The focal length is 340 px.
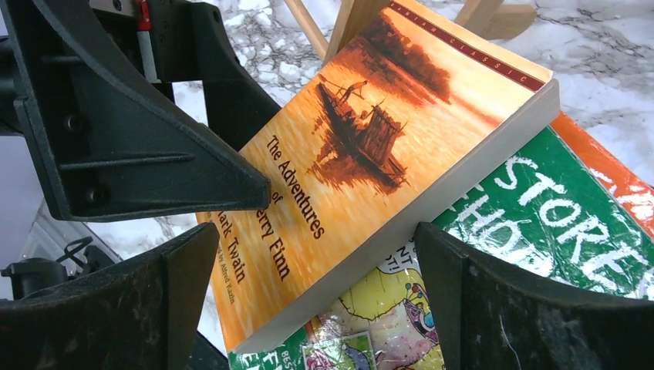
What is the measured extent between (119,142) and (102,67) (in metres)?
0.031

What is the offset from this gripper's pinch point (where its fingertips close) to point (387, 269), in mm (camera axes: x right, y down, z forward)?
(33, 19, 3)

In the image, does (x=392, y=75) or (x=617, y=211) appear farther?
(x=392, y=75)

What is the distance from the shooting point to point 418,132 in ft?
0.447

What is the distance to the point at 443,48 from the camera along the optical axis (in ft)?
0.471

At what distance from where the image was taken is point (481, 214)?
13.6cm

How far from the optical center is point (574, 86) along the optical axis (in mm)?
303

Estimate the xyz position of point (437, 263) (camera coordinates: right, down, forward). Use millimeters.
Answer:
(38, 27, 118)

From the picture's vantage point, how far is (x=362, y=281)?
0.157 metres

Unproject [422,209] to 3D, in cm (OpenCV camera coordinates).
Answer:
(3.8, 0.9, 13.5)

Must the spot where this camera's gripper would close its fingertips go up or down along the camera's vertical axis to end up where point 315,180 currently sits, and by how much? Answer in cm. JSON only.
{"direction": "up", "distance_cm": 2.1}

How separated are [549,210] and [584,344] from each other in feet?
0.275

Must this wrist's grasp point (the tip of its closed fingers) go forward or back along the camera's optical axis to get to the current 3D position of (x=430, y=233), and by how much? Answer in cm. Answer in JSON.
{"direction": "back", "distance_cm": 2.3}

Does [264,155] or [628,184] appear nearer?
[628,184]

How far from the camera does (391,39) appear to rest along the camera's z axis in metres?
0.164

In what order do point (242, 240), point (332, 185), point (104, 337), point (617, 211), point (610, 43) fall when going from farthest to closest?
1. point (610, 43)
2. point (242, 240)
3. point (332, 185)
4. point (617, 211)
5. point (104, 337)

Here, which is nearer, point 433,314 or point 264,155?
point 433,314

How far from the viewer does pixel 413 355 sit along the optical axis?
13.7 centimetres

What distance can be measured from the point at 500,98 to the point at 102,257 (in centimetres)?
61.8

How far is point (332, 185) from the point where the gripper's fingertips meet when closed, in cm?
2.1

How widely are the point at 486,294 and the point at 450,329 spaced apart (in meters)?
0.031

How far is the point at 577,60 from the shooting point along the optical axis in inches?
12.01

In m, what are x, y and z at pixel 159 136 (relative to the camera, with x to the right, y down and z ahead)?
(-0.068, -0.021, 0.134)

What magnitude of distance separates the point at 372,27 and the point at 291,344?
0.169 meters

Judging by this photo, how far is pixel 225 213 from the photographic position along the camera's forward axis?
19.0cm

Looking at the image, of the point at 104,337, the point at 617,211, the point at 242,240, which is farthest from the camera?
the point at 242,240
